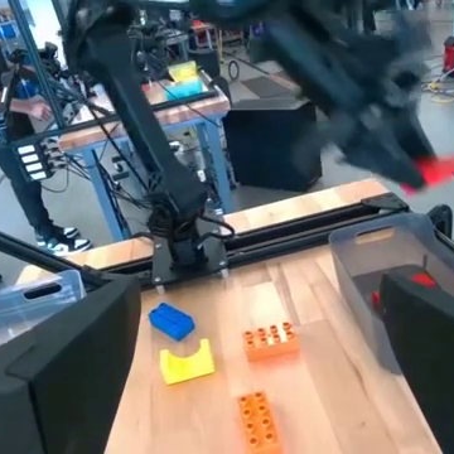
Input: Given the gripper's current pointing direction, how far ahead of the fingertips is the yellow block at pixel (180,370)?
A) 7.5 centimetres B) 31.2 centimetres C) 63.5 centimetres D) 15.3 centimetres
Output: B
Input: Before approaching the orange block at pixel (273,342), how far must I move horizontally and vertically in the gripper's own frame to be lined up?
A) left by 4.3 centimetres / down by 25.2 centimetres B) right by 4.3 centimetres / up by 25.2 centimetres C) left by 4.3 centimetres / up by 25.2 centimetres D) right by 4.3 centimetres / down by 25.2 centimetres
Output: D
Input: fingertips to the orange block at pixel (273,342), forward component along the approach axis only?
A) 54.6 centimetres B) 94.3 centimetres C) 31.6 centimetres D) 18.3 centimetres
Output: C
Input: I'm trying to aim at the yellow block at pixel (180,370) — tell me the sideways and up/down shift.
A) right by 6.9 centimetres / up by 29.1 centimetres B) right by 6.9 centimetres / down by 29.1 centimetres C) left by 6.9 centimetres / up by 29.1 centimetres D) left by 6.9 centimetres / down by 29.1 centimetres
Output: D
